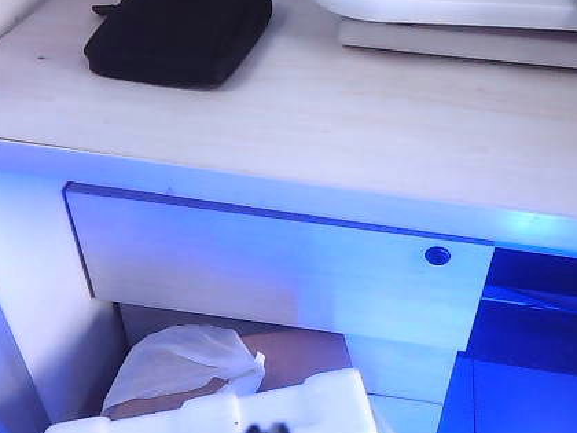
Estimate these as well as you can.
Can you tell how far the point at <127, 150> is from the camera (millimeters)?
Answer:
376
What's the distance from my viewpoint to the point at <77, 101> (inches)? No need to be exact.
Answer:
16
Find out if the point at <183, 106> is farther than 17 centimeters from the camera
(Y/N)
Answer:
Y
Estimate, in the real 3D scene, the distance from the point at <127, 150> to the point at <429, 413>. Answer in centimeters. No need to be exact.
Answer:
55
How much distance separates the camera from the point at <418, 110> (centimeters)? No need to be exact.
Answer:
41
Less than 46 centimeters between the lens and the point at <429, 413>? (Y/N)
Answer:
N
